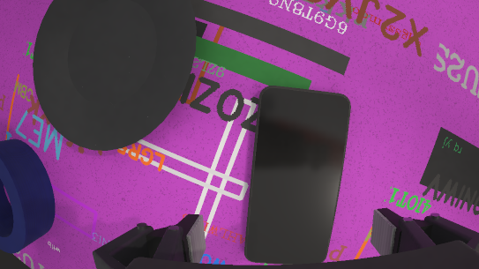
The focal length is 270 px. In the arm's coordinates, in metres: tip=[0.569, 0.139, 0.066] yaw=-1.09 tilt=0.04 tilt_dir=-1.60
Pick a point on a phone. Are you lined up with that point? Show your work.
Phone: at (295, 175)
Spot straight below the gripper: (278, 186)
Error right in the picture: about 0.013 m
Error up in the picture: about 0.008 m
Picture right, in the arm's axes = (cos(yaw), sin(yaw)) = (cos(-1.09), sin(-1.09)) = (0.462, -0.887)
Picture up, in the arm's axes = (-sin(yaw), cos(yaw)) = (0.887, 0.462)
Move = error right * picture right + error up * picture up = 0.013 * (0.462, -0.887) + 0.008 * (0.887, 0.462) = (0.013, -0.008) m
Target = tip + move = (0.569, 0.139) + (0.013, -0.008) = (0.582, 0.131) m
Distance to move = sqrt(0.013^2 + (-0.008)^2) = 0.015 m
Lined up (within 0.02 m)? 0.015 < 0.02, so yes
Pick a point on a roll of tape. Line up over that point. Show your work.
Roll of tape: at (20, 188)
Spot straight below the gripper: (278, 186)
Error right in the picture: about -0.226 m
Error up in the picture: about -0.004 m
Picture right, in the arm's axes = (cos(yaw), sin(yaw)) = (cos(-1.09), sin(-1.09)) = (0.462, -0.887)
Picture up, in the arm's axes = (-sin(yaw), cos(yaw)) = (0.887, 0.462)
Move = error right * picture right + error up * picture up = -0.226 * (0.462, -0.887) + (-0.004) * (0.887, 0.462) = (-0.108, 0.199) m
Target = tip + move = (0.569, 0.139) + (-0.108, 0.199) = (0.461, 0.338) m
Distance to move = sqrt((-0.108)^2 + 0.199^2) = 0.226 m
Already lined up (within 0.02 m)? 0.226 >= 0.02, so no
